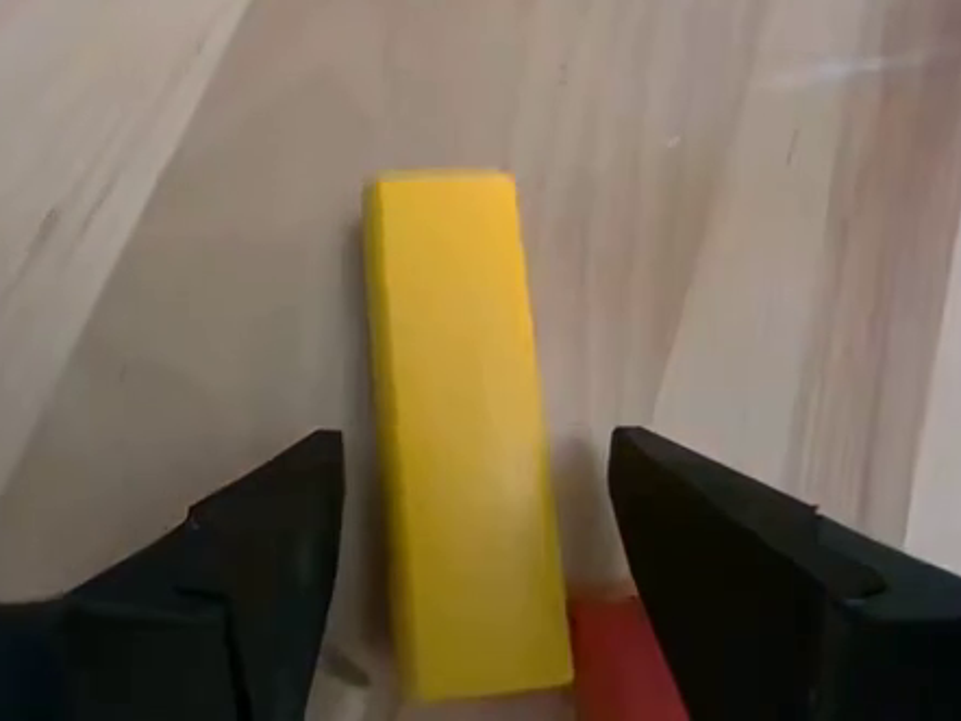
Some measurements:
Is the fingertip distance to the red block located at (625, 656) shorter than 8 centimetres? (yes/no) Answer: Yes
Give me the range from the camera to the yellow block located at (462, 437). Use cm. A rough figure will do. Say it as you would aloud. Answer: Ten centimetres
